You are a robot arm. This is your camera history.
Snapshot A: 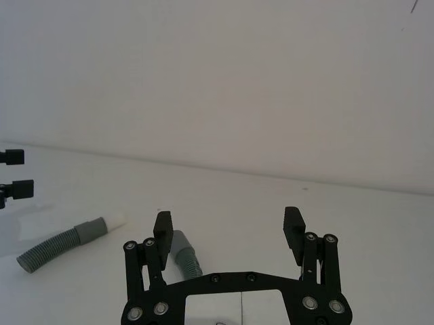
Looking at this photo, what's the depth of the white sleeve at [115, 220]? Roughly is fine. The image puts the white sleeve at [115, 220] at a depth of 16 inches.
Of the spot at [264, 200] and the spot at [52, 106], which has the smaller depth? Measured from the camera, the closer of the spot at [264, 200] and the spot at [52, 106] is the spot at [264, 200].
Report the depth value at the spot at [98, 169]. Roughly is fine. Relative to the camera, the spot at [98, 169] sits at a depth of 21 inches.
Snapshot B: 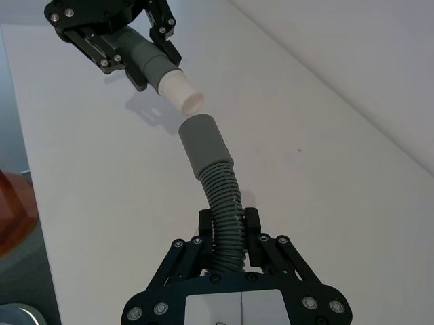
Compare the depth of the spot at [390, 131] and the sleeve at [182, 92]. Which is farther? Comparing how far the spot at [390, 131] and the sleeve at [182, 92] are from the camera, the farther is the spot at [390, 131].
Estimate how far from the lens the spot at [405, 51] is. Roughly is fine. The z-distance from the camera to the spot at [405, 51] is 14 inches.
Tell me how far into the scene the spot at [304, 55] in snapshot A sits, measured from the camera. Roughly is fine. Measured from the camera, the spot at [304, 55] in snapshot A is 17 inches away.
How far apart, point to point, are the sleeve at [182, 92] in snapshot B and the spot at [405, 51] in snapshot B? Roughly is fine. The real-world distance between the sleeve at [182, 92] in snapshot B and the spot at [405, 51] in snapshot B is approximately 14 inches.
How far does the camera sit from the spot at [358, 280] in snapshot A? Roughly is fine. The camera is separated from the spot at [358, 280] in snapshot A by 13 inches.
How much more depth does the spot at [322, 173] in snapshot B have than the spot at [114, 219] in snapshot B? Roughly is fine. The offset in depth of the spot at [322, 173] in snapshot B relative to the spot at [114, 219] in snapshot B is 2 inches.
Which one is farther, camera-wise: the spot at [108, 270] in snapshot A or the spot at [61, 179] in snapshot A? When the spot at [108, 270] in snapshot A and the spot at [61, 179] in snapshot A are compared by camera distance, the farther is the spot at [61, 179] in snapshot A.
